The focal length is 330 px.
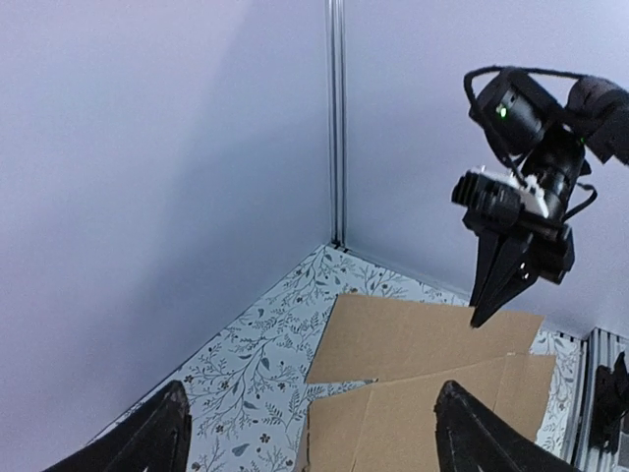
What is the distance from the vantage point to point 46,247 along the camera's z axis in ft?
1.10

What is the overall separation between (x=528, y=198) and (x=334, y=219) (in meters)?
0.70

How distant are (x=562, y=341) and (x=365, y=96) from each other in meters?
0.71

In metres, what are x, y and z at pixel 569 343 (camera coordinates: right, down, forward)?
(0.572, 0.251, 0.563)

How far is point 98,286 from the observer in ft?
1.36

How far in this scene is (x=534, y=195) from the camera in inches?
8.10

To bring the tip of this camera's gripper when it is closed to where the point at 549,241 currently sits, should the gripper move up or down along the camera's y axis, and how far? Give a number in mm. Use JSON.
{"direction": "up", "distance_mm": 44}

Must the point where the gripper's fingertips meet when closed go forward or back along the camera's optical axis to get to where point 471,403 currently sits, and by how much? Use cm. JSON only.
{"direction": "back", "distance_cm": 1.7}

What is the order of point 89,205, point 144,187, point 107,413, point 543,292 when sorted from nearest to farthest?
point 89,205
point 144,187
point 107,413
point 543,292

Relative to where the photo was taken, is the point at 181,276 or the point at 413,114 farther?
the point at 413,114

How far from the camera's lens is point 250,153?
0.59 meters

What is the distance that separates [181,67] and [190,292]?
37.9cm

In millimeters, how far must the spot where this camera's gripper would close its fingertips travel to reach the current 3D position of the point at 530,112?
284

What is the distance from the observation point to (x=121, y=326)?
0.47 meters

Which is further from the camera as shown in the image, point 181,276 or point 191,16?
point 181,276

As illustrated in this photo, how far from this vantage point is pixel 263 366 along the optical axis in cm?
59.9

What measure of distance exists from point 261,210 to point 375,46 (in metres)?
0.42

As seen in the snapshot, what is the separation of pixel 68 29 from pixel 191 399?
608 millimetres

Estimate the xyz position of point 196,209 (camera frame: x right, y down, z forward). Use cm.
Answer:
(-19.0, -3.4, 52.9)

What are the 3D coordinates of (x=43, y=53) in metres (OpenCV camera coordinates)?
(-0.302, -0.199, 0.257)

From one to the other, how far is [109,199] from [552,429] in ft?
2.66

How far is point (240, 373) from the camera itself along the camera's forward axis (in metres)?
0.59

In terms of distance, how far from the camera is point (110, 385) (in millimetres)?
466

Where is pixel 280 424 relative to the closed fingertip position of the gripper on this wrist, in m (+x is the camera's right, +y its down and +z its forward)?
(-0.053, 0.273, 0.407)

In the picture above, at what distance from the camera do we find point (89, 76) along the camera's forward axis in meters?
0.32

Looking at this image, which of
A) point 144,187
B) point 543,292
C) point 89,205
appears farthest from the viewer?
point 543,292

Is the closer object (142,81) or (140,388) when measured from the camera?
(142,81)
